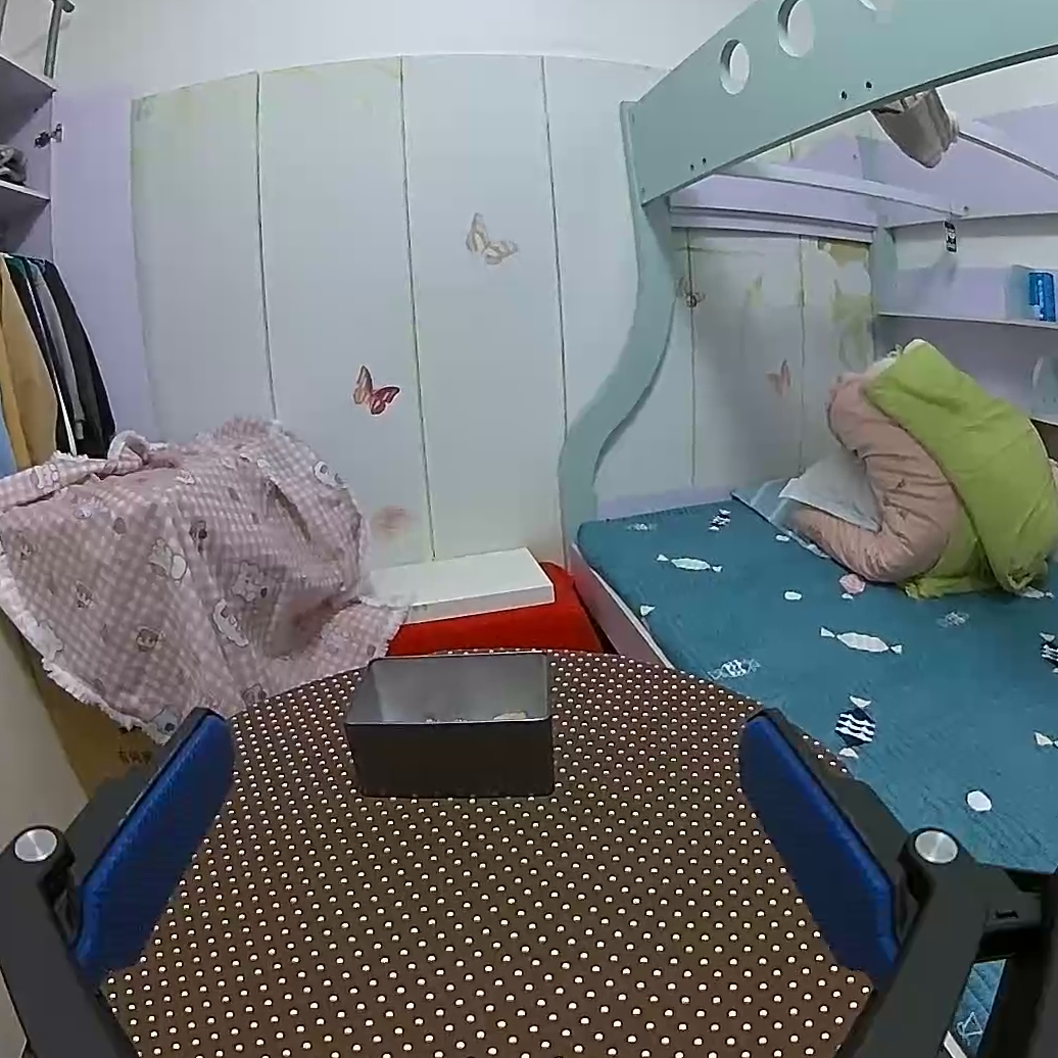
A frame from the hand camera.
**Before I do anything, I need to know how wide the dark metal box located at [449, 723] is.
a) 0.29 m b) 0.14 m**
b

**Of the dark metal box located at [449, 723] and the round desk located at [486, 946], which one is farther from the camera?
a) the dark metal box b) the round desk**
a

